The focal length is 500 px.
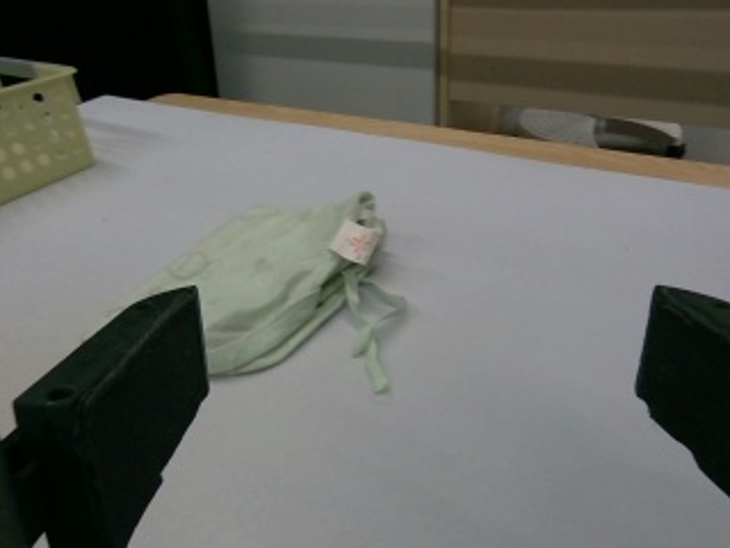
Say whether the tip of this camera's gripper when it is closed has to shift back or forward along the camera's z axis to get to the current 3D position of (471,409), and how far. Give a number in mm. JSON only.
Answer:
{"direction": "forward", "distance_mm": 93}

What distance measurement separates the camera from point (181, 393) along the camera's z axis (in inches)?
3.32

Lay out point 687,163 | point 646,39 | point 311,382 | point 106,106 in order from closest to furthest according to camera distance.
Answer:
point 311,382 < point 687,163 < point 106,106 < point 646,39

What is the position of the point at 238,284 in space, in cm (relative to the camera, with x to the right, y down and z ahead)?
(-7.0, 0.6, 27.8)

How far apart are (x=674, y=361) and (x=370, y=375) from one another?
0.154 meters

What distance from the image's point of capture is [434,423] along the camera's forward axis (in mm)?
201

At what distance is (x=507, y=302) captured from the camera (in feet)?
0.851

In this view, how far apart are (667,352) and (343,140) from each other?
1.359 ft

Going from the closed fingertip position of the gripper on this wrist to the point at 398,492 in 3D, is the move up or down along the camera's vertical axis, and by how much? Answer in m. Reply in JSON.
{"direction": "down", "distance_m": 0.072}

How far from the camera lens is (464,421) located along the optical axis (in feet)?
0.658

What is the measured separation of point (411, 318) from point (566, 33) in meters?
1.259

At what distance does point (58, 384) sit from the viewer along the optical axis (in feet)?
0.208

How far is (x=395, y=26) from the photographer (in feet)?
4.623

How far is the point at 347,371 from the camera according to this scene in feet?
0.749

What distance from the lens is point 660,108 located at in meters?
1.217

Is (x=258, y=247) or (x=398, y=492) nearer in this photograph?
(x=398, y=492)

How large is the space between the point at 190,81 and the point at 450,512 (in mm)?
1536

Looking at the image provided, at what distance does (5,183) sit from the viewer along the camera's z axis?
401 millimetres

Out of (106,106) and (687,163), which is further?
(106,106)

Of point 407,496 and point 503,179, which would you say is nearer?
point 407,496

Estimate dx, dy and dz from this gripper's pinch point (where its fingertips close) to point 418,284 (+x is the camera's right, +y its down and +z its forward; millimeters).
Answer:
(19, -1, 166)

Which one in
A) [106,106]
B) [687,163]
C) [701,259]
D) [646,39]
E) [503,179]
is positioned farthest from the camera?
[646,39]

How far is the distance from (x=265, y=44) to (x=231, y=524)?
171.5cm

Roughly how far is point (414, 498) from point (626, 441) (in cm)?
8.5

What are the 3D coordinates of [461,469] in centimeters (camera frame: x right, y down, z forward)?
(3.6, 7.3, 18.3)

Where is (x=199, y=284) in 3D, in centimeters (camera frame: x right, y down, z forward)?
(-9.4, 0.6, 28.5)

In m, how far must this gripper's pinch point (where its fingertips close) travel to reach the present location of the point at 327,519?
0.102
